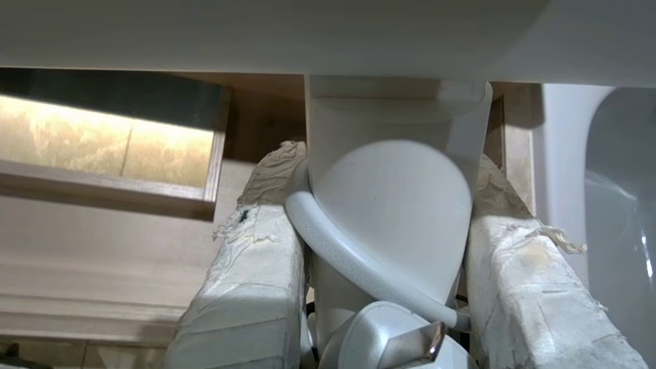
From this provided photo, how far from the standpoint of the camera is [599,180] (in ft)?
3.429

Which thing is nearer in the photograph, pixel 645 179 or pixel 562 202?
pixel 562 202

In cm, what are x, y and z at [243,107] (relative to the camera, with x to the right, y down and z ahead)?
(-15.6, -14.3, 86.2)

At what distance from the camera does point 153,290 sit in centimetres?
74.4

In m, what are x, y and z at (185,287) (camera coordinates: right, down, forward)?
(-0.231, 0.167, 0.758)

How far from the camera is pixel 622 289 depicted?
0.997 meters

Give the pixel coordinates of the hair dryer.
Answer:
(393,214)

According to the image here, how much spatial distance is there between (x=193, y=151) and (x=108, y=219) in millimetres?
179

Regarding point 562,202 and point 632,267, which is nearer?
point 562,202

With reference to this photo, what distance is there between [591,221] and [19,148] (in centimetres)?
112.2

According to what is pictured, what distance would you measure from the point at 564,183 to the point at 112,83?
752 millimetres

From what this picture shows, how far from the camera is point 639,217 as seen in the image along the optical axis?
1.058m

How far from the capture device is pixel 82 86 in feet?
2.619

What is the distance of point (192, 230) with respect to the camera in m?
0.785

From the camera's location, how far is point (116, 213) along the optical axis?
0.753 metres

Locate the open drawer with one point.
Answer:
[62,174]

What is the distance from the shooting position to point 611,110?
829mm

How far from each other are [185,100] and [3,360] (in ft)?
1.600
